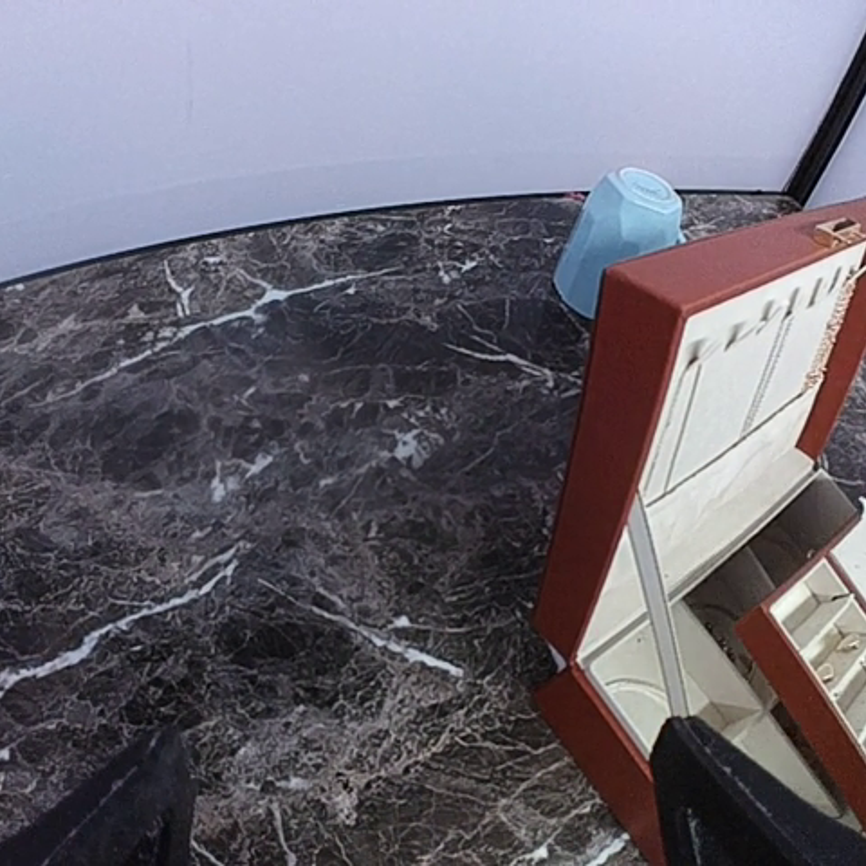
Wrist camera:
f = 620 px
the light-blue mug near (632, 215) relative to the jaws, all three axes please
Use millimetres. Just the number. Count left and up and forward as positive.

[-154, 66, 373]

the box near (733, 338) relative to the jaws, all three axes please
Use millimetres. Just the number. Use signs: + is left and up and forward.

[-118, 35, 145]

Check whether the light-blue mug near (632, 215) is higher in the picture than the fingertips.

yes

